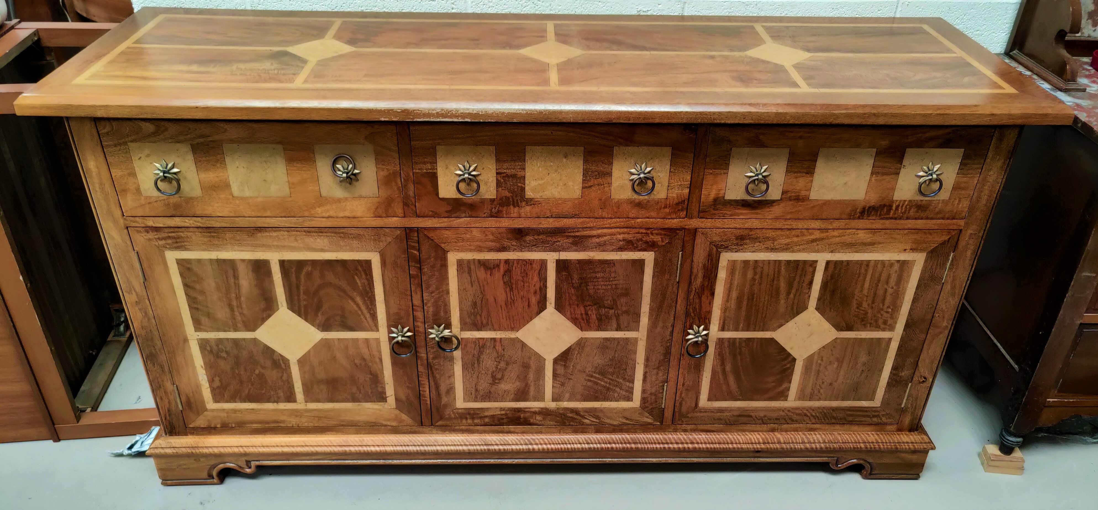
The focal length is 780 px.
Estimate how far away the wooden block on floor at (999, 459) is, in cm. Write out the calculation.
Endpoints: (979, 457), (1024, 461)
Physical size ~ 11.3 cm
Size in the image = sqrt((1024 - 979)**2 + (461 - 457)**2) = 45 px
Distance = focal length * physical size / size in the image = 780 * 11.3 / 45 = 195.9 cm
